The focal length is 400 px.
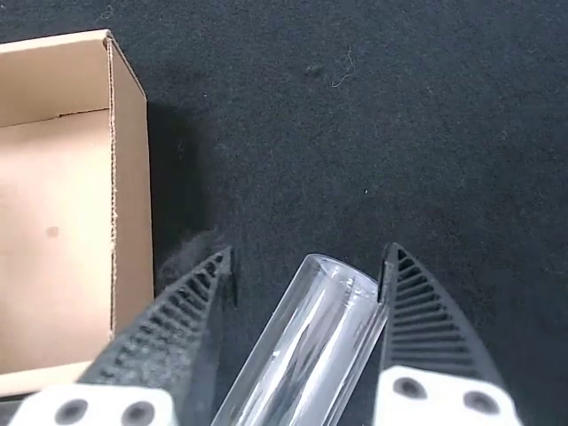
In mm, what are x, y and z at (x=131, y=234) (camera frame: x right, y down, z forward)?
(-62, 11, 170)

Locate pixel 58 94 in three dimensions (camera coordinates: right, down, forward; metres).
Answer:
(-0.120, -0.062, 0.219)

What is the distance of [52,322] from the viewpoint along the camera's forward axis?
7.77 inches

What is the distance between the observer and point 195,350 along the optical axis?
90mm

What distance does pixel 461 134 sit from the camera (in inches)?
8.55

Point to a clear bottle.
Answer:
(311, 347)

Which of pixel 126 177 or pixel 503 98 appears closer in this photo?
pixel 126 177

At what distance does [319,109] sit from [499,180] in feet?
0.332

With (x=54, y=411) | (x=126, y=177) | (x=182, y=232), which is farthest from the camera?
(x=182, y=232)

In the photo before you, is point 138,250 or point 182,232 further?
point 182,232

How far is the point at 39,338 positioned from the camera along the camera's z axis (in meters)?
0.195

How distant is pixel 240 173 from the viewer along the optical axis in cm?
21.8

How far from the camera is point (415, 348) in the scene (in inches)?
3.55

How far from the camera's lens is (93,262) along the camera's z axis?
8.14 inches

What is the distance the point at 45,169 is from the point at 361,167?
17.5 centimetres

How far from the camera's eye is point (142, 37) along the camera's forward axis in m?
0.254

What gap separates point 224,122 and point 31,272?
0.421ft
